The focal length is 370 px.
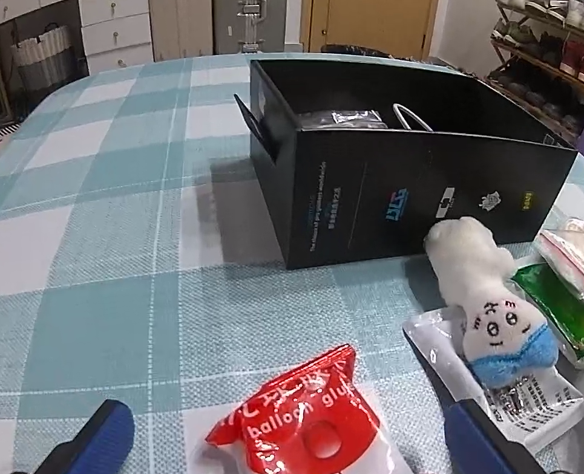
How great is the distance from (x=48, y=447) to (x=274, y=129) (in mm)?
171

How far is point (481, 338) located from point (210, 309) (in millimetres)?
116

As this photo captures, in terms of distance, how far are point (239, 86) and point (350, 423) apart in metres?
0.384

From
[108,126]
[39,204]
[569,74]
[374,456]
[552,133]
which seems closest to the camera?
[374,456]

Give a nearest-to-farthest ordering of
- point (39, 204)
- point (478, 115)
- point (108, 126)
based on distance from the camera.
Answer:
point (39, 204), point (478, 115), point (108, 126)

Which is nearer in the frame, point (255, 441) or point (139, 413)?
point (255, 441)

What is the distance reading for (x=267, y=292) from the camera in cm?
17.1

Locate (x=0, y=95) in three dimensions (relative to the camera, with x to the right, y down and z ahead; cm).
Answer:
(-161.5, -88.6, 151.1)

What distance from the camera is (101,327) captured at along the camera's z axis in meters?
0.149

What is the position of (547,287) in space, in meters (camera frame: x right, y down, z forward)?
(0.141, 0.022, 0.169)

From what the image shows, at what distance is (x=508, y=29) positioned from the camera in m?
1.331

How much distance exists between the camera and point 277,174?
17.6cm

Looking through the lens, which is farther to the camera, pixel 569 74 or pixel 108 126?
pixel 569 74

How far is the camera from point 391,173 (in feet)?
0.512

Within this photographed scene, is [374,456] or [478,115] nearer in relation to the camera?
[374,456]

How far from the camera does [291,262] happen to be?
17.8 cm

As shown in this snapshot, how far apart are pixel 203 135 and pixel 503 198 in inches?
8.96

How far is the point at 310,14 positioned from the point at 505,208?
91.19 inches

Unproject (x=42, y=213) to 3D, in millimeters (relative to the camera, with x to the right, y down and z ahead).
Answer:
(-169, -22, 212)

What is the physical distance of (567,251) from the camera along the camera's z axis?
0.151 meters

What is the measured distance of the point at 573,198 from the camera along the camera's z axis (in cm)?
28.2

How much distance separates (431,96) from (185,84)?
0.927 feet

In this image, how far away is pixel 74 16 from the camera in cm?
151.0
